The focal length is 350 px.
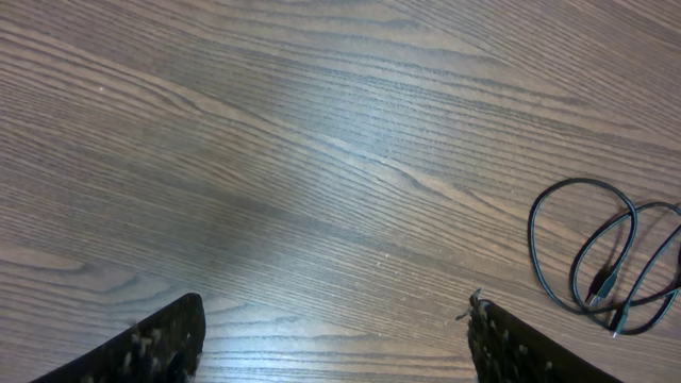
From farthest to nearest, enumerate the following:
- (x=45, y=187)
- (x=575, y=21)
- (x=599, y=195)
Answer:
(x=599, y=195)
(x=575, y=21)
(x=45, y=187)

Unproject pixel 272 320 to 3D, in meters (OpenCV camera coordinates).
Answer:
(-0.063, 0.117, 0.315)

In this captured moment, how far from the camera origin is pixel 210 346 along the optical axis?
30.8 cm

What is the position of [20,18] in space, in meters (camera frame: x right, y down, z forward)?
(-0.230, -0.125, 0.247)

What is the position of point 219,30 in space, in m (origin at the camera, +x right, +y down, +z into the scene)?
(-0.096, -0.127, 0.270)

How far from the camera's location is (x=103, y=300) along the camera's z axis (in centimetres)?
28.6

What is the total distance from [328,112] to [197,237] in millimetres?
154

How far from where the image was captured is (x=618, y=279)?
0.38 metres

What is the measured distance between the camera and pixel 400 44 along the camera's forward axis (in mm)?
297

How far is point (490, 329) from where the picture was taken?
0.08 meters

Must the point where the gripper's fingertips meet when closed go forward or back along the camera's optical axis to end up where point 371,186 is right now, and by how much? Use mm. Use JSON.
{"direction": "forward", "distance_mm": 216}

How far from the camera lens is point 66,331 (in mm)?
285

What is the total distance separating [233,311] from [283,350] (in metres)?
0.06

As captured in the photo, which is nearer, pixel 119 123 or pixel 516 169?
pixel 119 123

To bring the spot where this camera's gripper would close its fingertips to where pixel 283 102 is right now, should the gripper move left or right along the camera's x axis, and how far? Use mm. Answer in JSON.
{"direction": "left", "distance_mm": 47}

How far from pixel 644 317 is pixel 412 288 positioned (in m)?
0.29

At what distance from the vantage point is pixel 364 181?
309mm

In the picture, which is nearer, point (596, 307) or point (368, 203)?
point (368, 203)

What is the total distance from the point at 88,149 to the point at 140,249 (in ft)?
0.29

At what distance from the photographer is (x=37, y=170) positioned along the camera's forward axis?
0.863ft

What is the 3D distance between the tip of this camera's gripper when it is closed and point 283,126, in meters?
0.22

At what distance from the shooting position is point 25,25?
248mm

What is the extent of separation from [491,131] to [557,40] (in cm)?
10.5

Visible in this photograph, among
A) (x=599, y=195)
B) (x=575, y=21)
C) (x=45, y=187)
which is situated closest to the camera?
(x=45, y=187)

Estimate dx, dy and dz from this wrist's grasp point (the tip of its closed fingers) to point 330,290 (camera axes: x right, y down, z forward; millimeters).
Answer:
(-9, 58, 225)

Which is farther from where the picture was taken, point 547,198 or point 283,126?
point 547,198

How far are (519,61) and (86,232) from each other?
40.3cm
